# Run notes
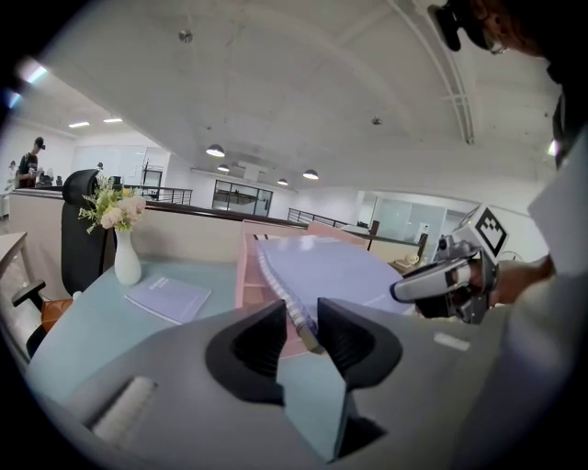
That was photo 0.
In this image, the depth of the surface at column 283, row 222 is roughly 83.3cm.
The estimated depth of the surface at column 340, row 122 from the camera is 280.8cm.
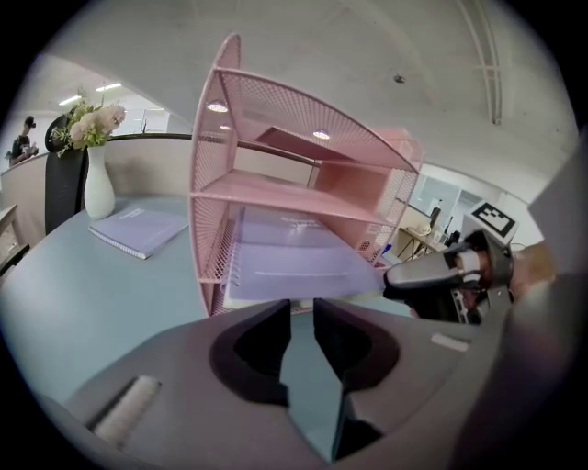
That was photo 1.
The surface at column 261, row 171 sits 57.3cm from the camera.
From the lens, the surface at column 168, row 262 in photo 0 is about 51.3cm away.
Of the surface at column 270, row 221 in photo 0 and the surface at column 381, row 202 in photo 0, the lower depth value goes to the surface at column 270, row 221 in photo 0.
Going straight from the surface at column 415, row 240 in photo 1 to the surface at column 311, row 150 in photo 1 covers 161.3cm.
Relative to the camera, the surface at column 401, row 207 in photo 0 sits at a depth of 423.3cm.
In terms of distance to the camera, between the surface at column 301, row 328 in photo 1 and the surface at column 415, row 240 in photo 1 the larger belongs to the surface at column 415, row 240 in photo 1.
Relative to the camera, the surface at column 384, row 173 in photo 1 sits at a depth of 20.4cm.
